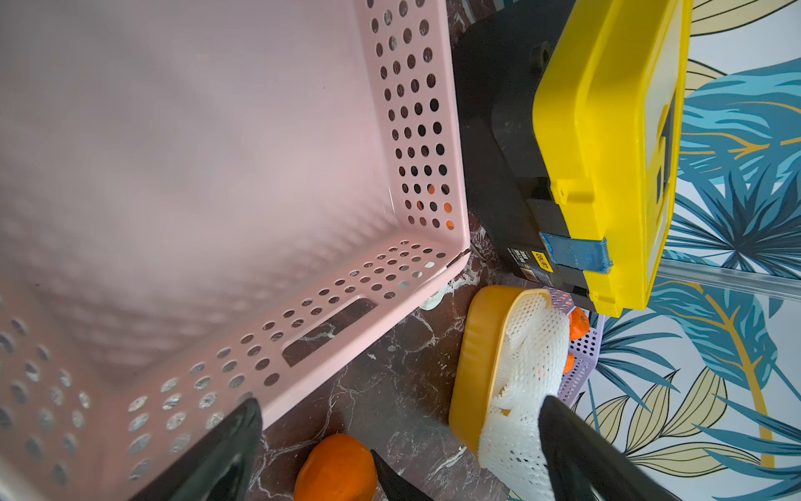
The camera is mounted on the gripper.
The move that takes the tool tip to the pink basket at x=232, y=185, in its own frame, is 111 millimeters left, 40 millimeters up and 121 millimeters forward.
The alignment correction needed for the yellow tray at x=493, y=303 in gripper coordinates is 128 millimeters right and 145 millimeters down.
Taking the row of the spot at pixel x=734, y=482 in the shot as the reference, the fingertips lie above it.
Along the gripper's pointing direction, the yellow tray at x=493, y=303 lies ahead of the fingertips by 247 millimeters.
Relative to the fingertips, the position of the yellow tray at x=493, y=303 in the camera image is higher.
